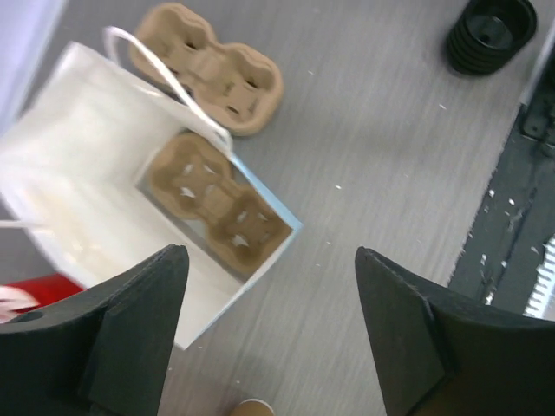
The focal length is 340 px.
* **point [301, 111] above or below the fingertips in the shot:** Above.
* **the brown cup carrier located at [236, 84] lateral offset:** Left: 2.1 inches.
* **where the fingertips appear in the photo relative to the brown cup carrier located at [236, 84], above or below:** Below.
